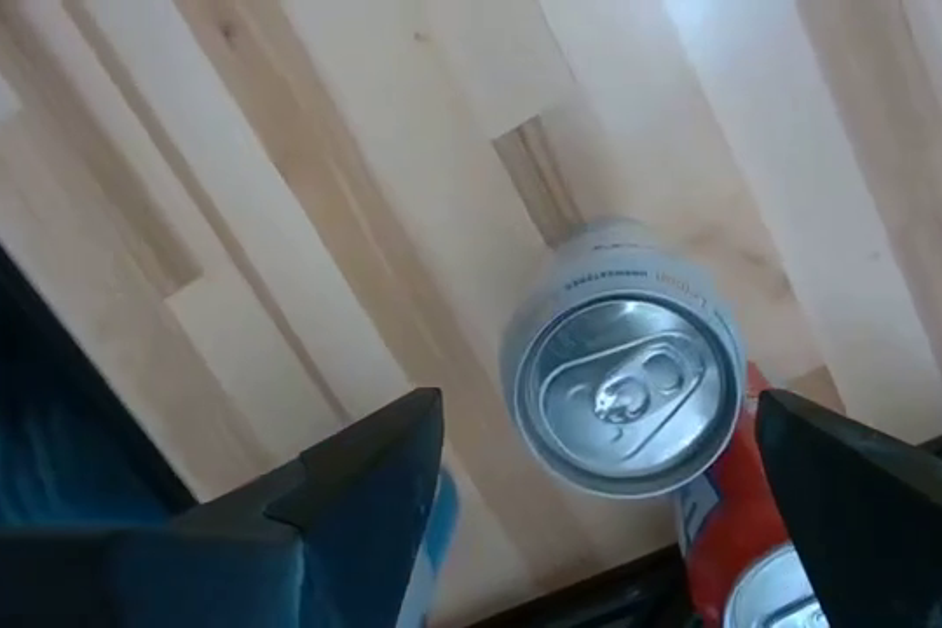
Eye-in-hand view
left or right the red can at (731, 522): Right.
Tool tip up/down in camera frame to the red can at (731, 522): Down.
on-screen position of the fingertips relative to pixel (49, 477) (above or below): Above.
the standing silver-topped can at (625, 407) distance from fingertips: 23 mm.
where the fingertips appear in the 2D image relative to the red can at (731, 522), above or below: Above.
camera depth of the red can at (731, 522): 157 mm.
